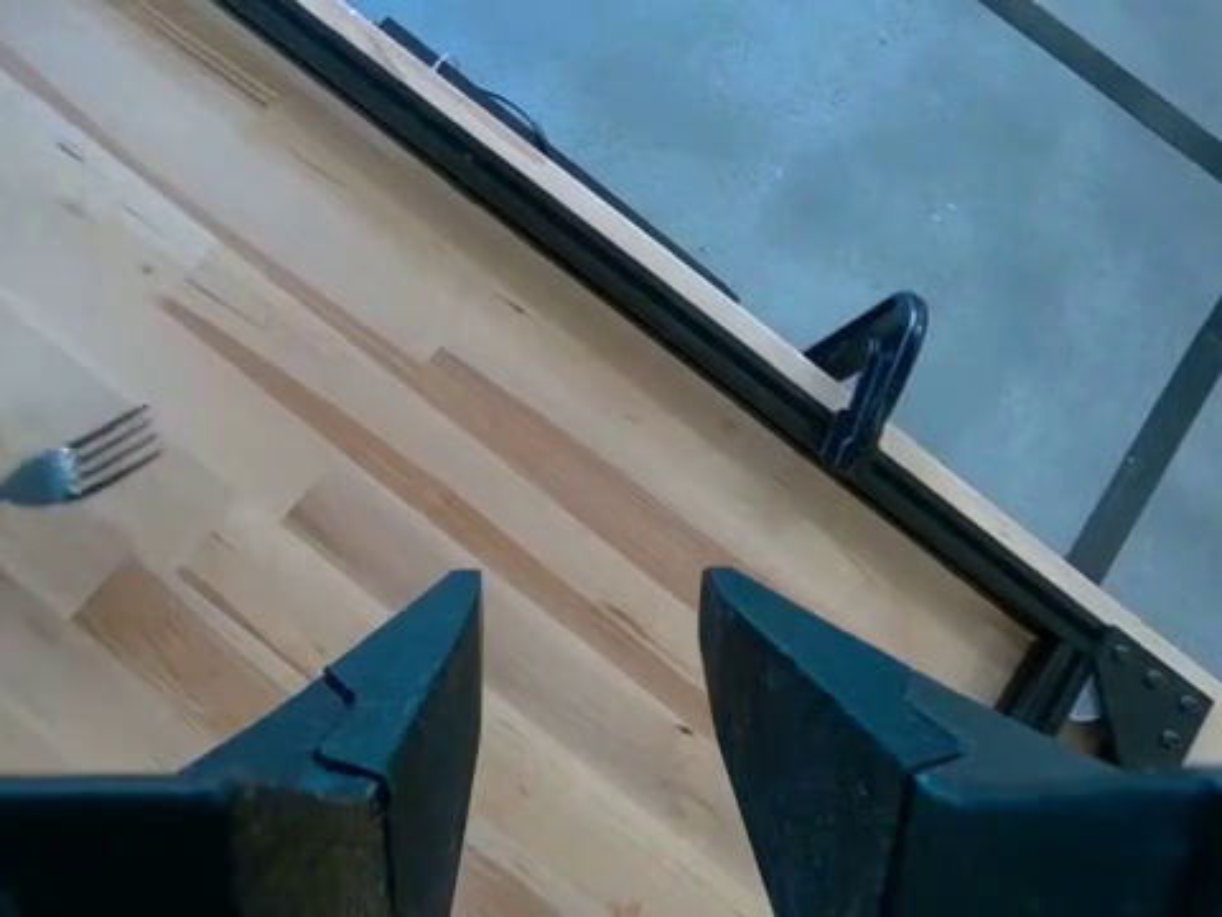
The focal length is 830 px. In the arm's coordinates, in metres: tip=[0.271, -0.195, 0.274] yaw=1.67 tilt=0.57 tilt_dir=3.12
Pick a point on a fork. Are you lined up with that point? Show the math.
Fork: at (77, 469)
Spot straight below the gripper: (500, 624)
Error right in the picture ~ -0.197 m
Error up in the picture ~ 0.067 m
Picture right, in the arm's axes = (cos(yaw), sin(yaw)) = (cos(1.67), sin(1.67)) = (-0.099, 0.995)
Picture up, in the arm's axes = (-sin(yaw), cos(yaw)) = (-0.995, -0.099)
Move = error right * picture right + error up * picture up = -0.197 * (-0.099, 0.995) + 0.067 * (-0.995, -0.099) = (-0.047, -0.203) m
Goal = tip + move = (0.271, -0.195) + (-0.047, -0.203) = (0.224, -0.398) m
Distance to move = sqrt((-0.047)**2 + (-0.203)**2) = 0.208 m
Lined up (within 0.02 m)? 0.208 >= 0.02, so no
